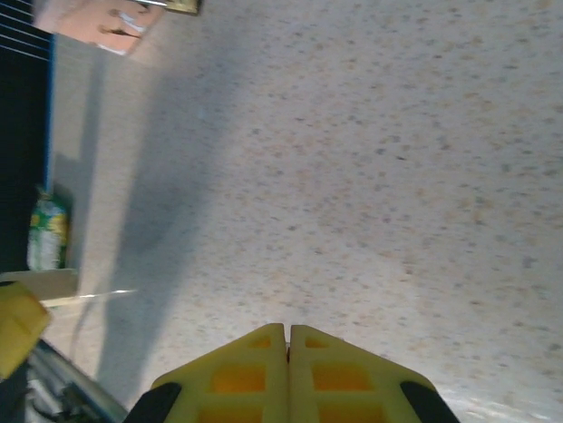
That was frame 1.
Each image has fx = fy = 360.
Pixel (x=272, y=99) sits 9 in from the camera.
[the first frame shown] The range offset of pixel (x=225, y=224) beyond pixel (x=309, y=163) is 2 in.
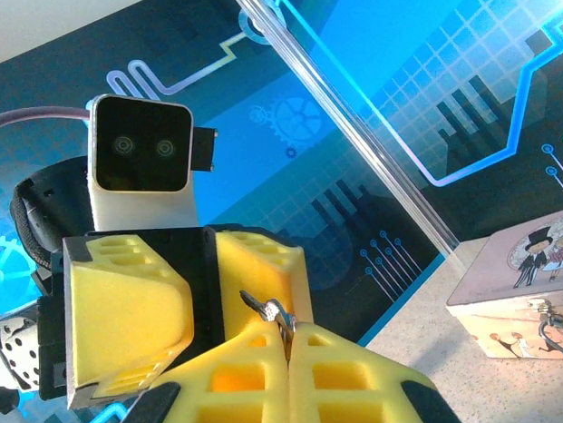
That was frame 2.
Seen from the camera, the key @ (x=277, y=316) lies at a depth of 4 in.
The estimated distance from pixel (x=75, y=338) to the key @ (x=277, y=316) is 2 in.
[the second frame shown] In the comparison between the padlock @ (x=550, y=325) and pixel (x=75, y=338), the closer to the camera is pixel (x=75, y=338).
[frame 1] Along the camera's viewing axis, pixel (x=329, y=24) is 8 in out.
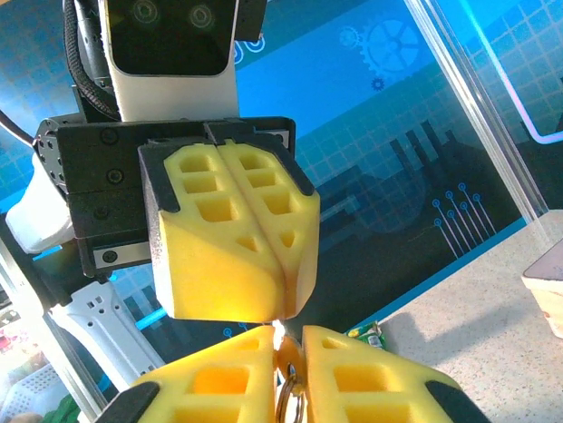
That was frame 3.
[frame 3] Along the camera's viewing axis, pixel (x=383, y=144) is 31 in out.
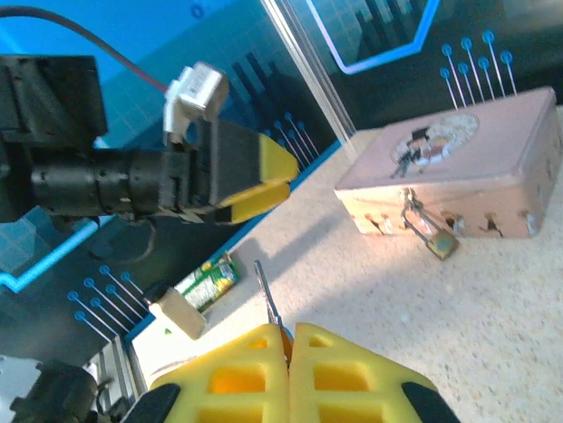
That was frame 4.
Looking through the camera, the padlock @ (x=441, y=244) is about 16 in away.
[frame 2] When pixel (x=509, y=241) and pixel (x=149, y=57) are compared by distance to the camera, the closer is pixel (x=509, y=241).
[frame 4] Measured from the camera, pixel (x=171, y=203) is 10 in away.
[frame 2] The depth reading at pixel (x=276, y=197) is 33 in.
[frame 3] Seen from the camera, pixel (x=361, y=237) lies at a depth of 31 in.
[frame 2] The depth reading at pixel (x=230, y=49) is 35 in.
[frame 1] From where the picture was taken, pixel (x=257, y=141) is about 10 in away.
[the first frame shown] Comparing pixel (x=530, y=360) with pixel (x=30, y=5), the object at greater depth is pixel (x=30, y=5).
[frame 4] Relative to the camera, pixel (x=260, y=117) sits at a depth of 34 in.
